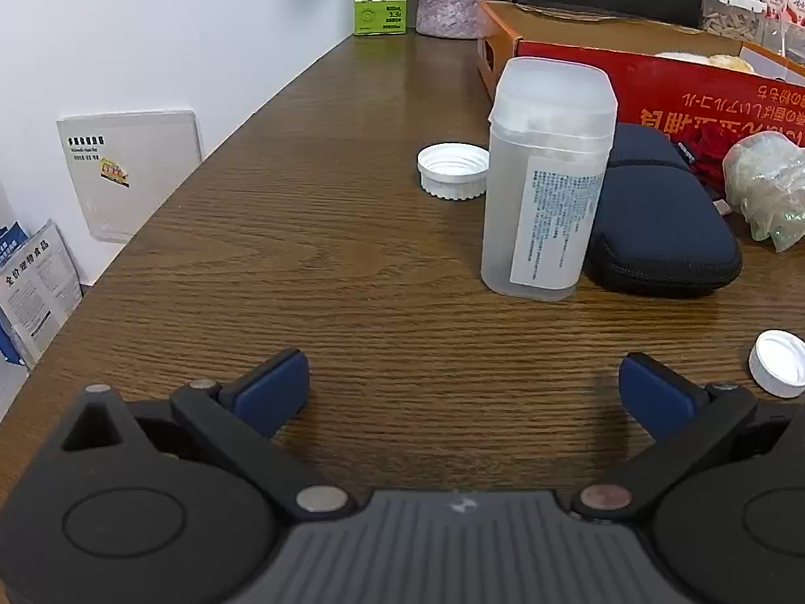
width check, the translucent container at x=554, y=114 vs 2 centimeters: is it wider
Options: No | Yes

Yes

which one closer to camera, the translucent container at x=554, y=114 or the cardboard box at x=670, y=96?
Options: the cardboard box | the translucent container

the translucent container

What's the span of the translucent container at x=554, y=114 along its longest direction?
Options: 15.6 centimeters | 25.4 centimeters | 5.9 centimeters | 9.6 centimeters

9.6 centimeters

